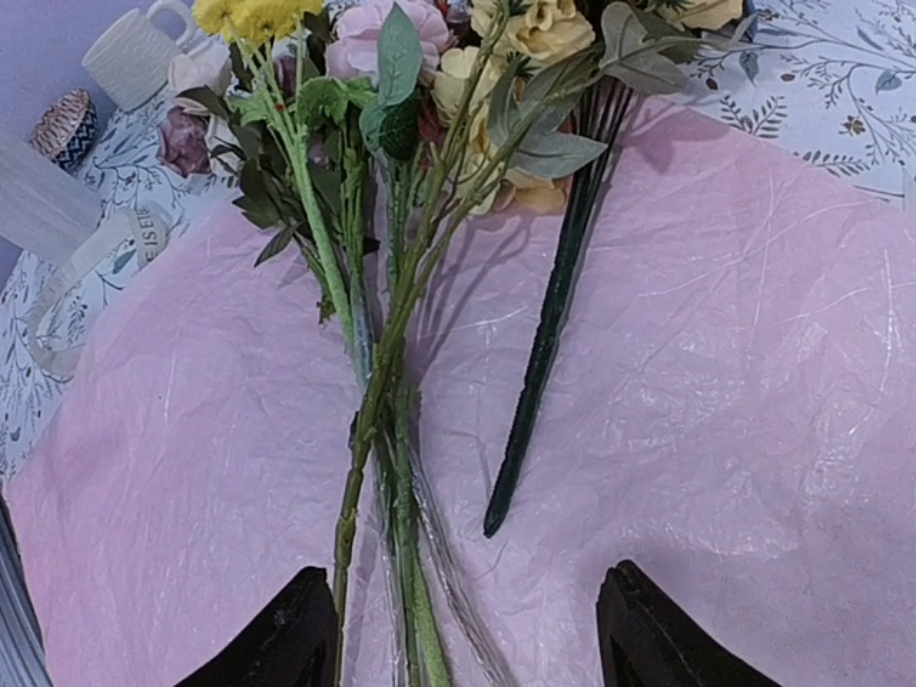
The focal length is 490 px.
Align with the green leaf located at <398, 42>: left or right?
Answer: Left
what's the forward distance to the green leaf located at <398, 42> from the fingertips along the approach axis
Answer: About 181 mm
